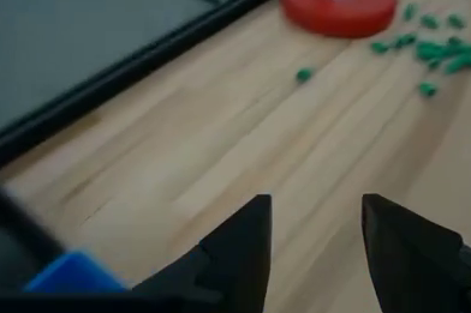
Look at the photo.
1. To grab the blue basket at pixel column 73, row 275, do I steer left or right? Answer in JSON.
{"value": "left"}
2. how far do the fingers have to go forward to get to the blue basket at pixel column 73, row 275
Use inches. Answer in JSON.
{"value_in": 3.1}
